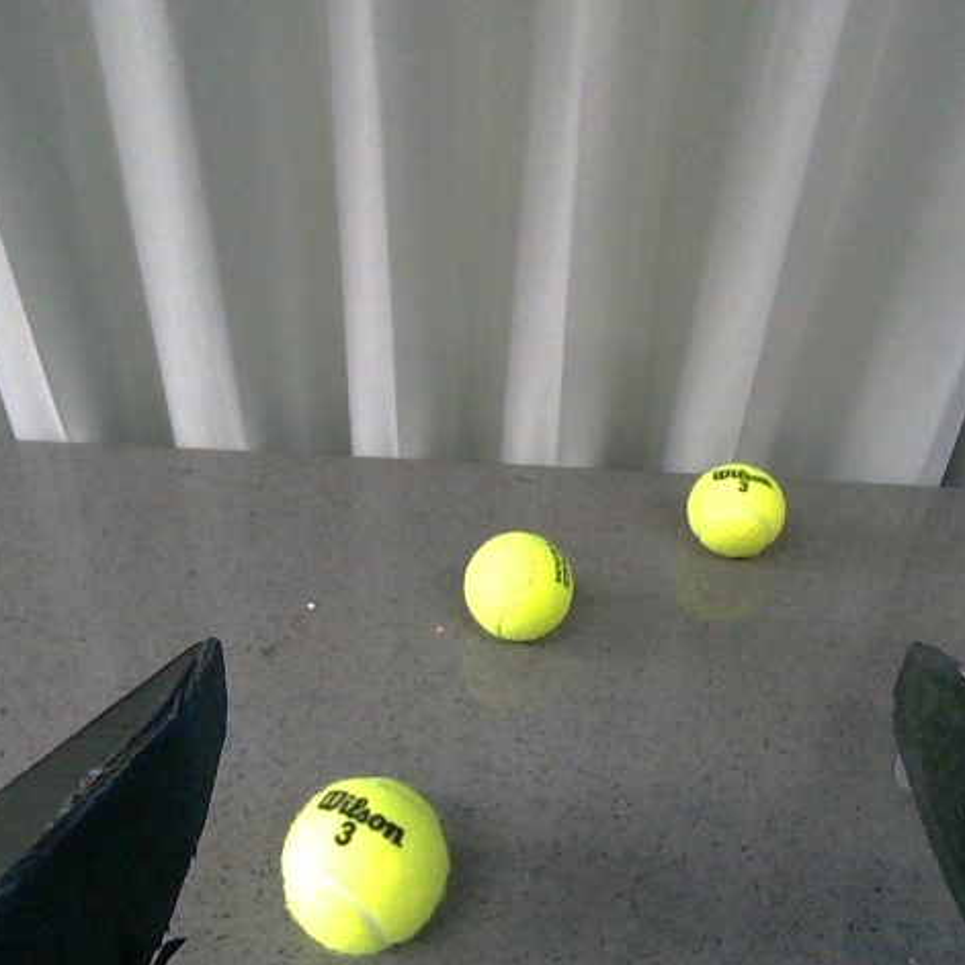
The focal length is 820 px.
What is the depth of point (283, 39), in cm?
55.8
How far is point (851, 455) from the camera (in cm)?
72.3
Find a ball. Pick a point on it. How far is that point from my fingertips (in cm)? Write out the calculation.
Where the fingertips would meet: pixel (550, 675), depth ≈ 10.2 cm
Ball: pixel (363, 865), depth ≈ 31.1 cm
Ahead = object depth − fingertip depth = 31.1 − 10.2 = 20.9 cm
Right of the fingertips ≈ -5.3 cm
Down from the fingertips ≈ 11.7 cm
Distance = √(ahead² + right² + down²) = √(20.9² + (-5.3)² + 11.7²) = 24.5 cm
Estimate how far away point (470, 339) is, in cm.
67.3
